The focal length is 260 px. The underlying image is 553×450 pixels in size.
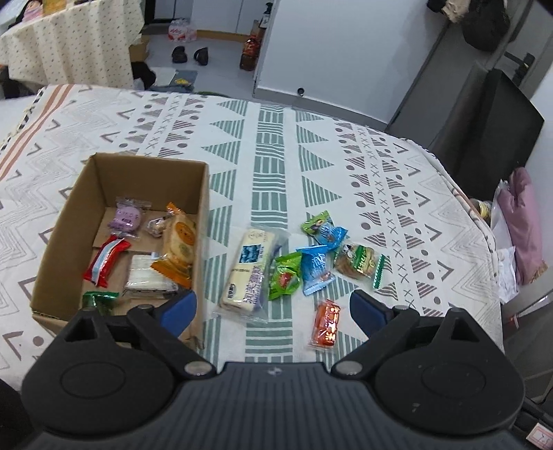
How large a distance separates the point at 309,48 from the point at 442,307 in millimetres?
1364

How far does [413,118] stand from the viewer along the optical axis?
1.24 meters

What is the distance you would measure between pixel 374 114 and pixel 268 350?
1627mm

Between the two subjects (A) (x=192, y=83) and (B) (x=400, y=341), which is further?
(A) (x=192, y=83)

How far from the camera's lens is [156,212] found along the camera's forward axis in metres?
0.32

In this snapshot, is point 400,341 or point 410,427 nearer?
point 410,427

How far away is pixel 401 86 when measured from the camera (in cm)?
125.4

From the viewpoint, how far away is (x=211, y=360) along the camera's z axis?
0.24 meters

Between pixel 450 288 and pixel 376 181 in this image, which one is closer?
pixel 450 288

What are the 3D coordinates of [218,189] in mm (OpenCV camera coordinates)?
(-83, -62, 380)

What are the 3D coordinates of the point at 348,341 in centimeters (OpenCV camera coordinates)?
(9.3, 13.7, 28.7)

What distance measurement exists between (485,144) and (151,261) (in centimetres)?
78.7

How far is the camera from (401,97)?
1324 mm

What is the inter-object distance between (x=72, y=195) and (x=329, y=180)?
0.39 m

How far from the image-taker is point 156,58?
1.52 meters

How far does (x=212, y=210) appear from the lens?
353mm

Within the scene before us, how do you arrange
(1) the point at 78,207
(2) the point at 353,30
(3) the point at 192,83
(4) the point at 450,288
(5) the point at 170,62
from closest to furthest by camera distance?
(1) the point at 78,207 < (4) the point at 450,288 < (2) the point at 353,30 < (3) the point at 192,83 < (5) the point at 170,62

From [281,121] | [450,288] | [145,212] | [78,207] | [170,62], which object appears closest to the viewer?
[78,207]

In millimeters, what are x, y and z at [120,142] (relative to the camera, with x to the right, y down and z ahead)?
(-287, -165, 401)

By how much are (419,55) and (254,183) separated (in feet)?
4.73

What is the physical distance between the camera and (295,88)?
1356 mm

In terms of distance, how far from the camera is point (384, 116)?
1465 millimetres

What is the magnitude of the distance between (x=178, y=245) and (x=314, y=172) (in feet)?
0.93
